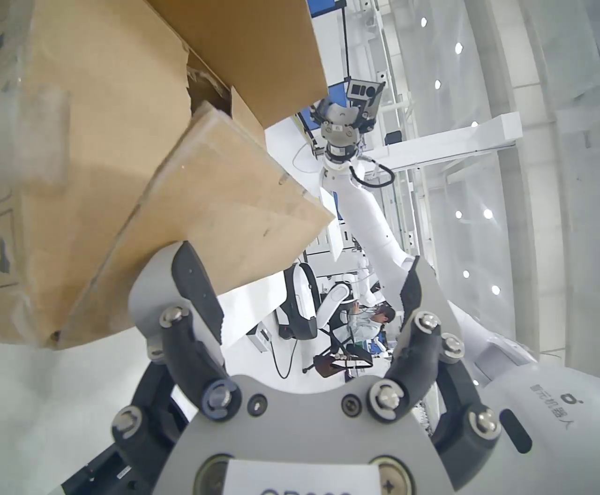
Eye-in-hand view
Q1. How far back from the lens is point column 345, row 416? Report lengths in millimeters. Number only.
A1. 56

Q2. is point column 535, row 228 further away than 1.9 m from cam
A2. yes

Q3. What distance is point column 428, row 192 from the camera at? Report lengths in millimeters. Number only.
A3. 6028

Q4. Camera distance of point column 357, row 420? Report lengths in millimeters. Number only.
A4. 55

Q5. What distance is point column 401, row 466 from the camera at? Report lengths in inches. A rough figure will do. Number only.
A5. 2

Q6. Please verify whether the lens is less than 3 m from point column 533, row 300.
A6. no

